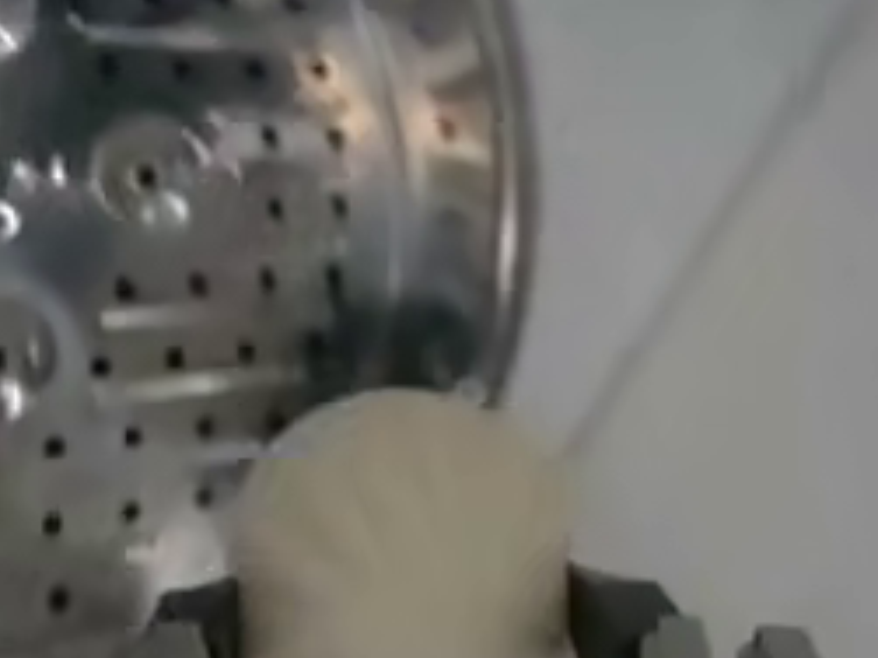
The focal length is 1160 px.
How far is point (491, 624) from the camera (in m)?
0.214
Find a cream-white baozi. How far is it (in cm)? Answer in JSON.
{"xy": [404, 537], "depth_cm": 22.0}
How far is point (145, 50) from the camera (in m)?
0.354
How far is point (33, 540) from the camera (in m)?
0.340
